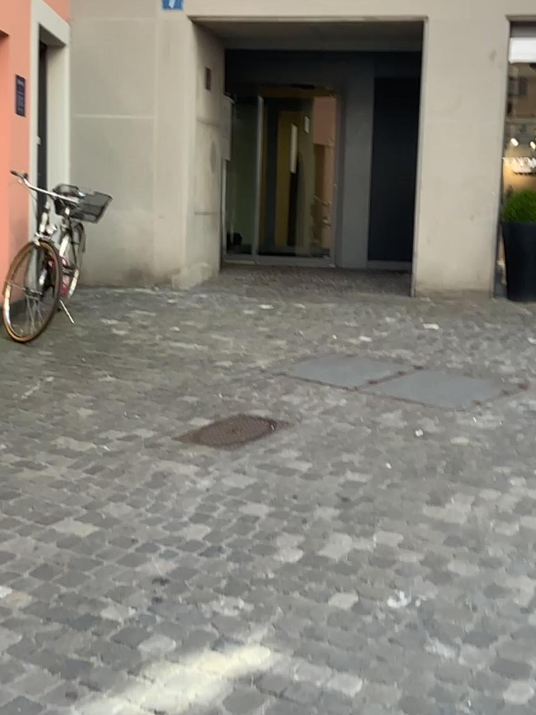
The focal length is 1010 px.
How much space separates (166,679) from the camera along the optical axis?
2644 millimetres

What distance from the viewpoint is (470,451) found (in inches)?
174

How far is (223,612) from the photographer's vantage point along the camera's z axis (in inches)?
118

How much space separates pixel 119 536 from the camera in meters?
3.56

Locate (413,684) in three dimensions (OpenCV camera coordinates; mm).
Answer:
(372, 831, 2599)

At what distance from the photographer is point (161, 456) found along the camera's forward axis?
4422 mm

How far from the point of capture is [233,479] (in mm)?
4123

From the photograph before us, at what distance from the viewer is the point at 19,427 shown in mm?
4835

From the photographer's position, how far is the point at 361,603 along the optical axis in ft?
9.99

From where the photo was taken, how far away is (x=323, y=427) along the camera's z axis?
4796 millimetres
